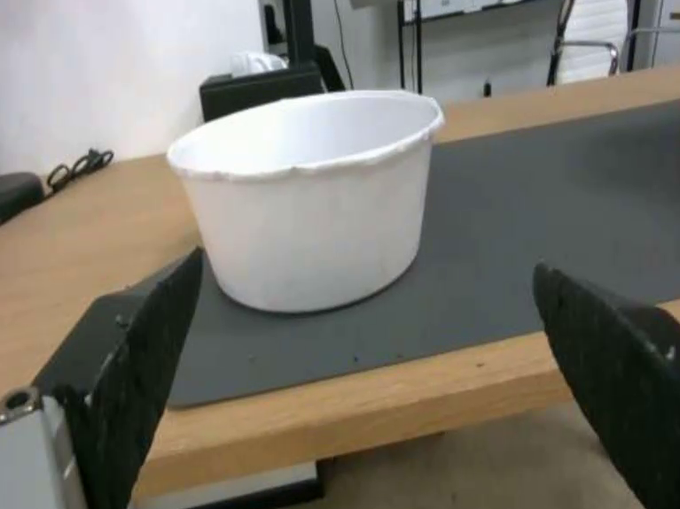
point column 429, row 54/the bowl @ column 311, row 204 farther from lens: Point column 429, row 54.
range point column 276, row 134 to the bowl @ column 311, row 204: 8.0 inches.
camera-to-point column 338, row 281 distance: 12.2 inches.
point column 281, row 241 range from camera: 11.5 inches.
